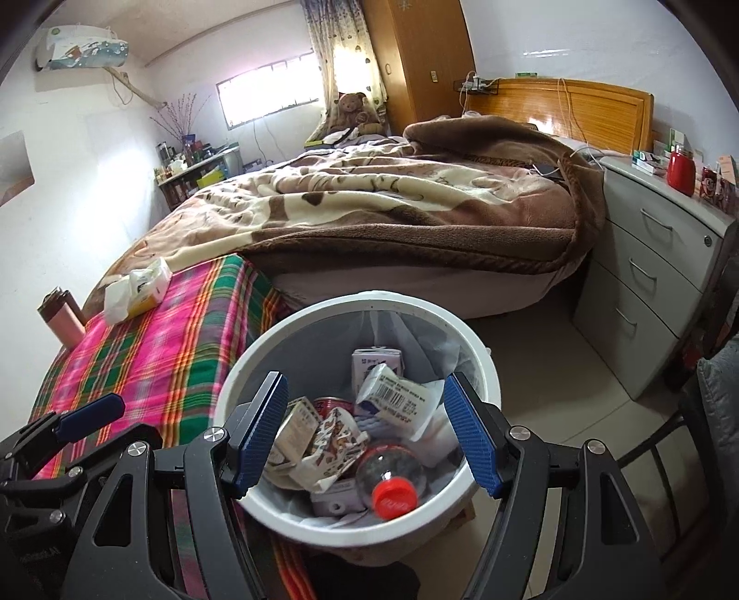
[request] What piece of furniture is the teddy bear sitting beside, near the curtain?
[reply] A wooden wardrobe
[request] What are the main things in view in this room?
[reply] A bed with a brown patterned blanket, a trash bin with rubbish in it, a grey drawer cabinet, a plaid cloth, a teddy bear, a wardrobe and a wall-mounted air conditioner.
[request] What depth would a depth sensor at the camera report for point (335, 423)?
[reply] roughly 249 millimetres
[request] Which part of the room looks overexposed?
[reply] The window
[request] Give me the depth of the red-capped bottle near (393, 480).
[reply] roughly 167 millimetres
